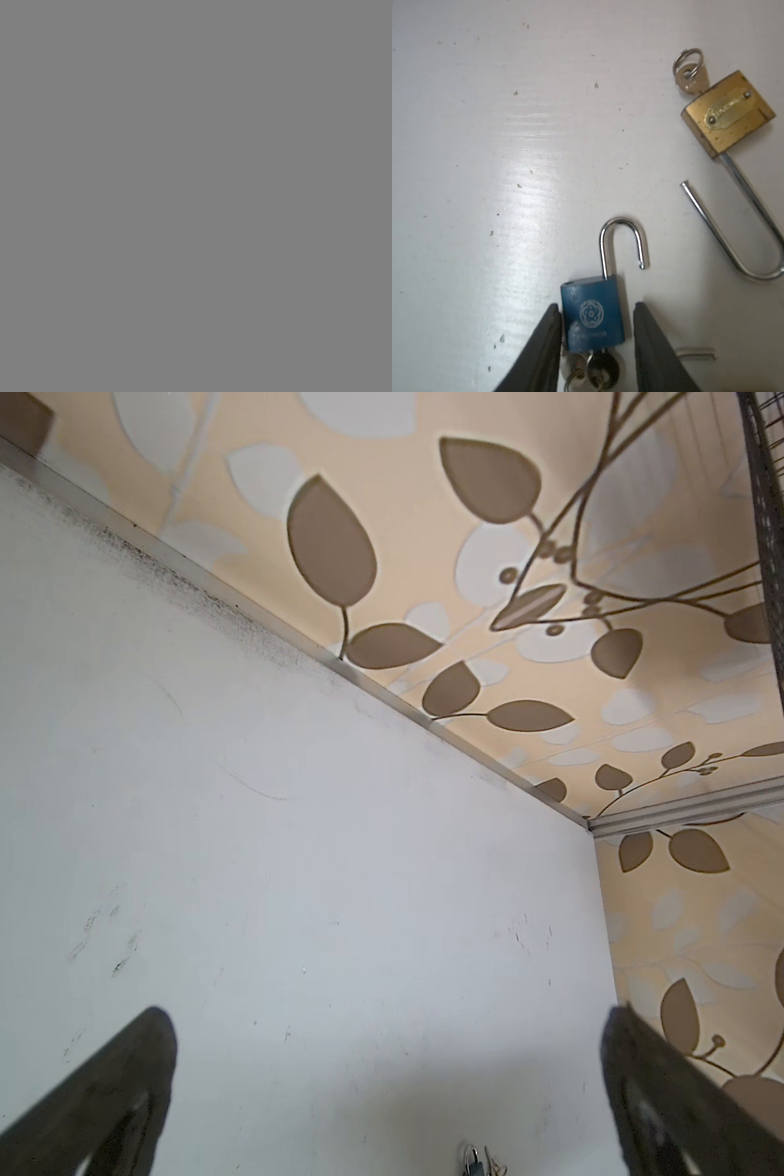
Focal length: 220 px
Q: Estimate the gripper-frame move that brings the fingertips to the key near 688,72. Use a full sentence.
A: Using the gripper's own axes, the move from the fingertips to the key near 688,72 is 0.046 m to the right, 0.087 m up and 0.059 m forward.
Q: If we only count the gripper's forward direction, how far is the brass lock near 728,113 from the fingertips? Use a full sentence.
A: Measured along the approach axis, the fingertips are short of the brass lock near 728,113 by 0.038 m.
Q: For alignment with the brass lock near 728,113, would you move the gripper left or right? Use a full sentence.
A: Horizontally, the brass lock near 728,113 is offset from the gripper to the right.
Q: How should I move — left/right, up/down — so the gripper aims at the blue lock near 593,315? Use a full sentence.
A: The gripper is lined up with the blue lock near 593,315 once it moves 0.001 m to the left and 0.004 m up.
